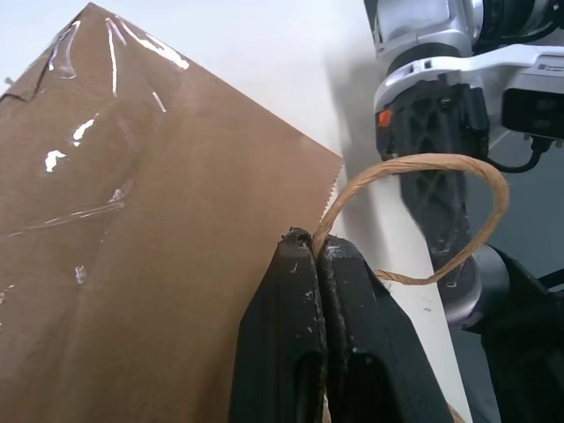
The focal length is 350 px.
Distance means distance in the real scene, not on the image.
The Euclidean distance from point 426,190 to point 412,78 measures 63 millimetres.
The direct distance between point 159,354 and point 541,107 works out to 204 millimetres.
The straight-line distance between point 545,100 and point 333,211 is 148 millimetres.
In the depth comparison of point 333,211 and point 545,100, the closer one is point 333,211.
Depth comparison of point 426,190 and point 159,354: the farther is point 426,190.
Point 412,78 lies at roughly 183 millimetres from the camera.
